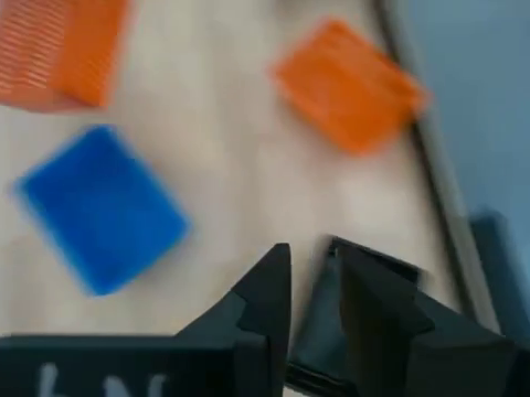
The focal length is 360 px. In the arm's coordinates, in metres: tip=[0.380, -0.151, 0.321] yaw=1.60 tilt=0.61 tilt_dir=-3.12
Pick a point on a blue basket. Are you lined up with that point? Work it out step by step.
Blue basket: at (97, 200)
Where the gripper would land, going straight down: (282, 278)
Error right in the picture ~ -0.226 m
Error up in the picture ~ 0.092 m
Picture right, in the arm's axes = (cos(yaw), sin(yaw)) = (cos(1.60), sin(1.60)) = (-0.029, 1.000)
Picture up, in the arm's axes = (-sin(yaw), cos(yaw)) = (-1.000, -0.029)
Move = error right * picture right + error up * picture up = -0.226 * (-0.029, 1.000) + 0.092 * (-1.000, -0.029) = (-0.085, -0.229) m
Goal = tip + move = (0.380, -0.151) + (-0.085, -0.229) = (0.295, -0.380) m
Distance to move = sqrt((-0.085)**2 + (-0.229)**2) = 0.244 m
Lined up (within 0.02 m)? 0.244 >= 0.02, so no
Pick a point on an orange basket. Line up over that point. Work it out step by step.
Orange basket: at (340, 82)
Where the gripper would land, going straight down: (282, 278)
Error right in the picture ~ 0.077 m
Error up in the picture ~ 0.255 m
Picture right, in the arm's axes = (cos(yaw), sin(yaw)) = (cos(1.60), sin(1.60)) = (-0.029, 1.000)
Picture up, in the arm's axes = (-sin(yaw), cos(yaw)) = (-1.000, -0.029)
Move = error right * picture right + error up * picture up = 0.077 * (-0.029, 1.000) + 0.255 * (-1.000, -0.029) = (-0.257, 0.070) m
Goal = tip + move = (0.380, -0.151) + (-0.257, 0.070) = (0.123, -0.081) m
Distance to move = sqrt((-0.257)**2 + 0.070**2) = 0.266 m
Lined up already (within 0.02 m)? 0.266 >= 0.02, so no
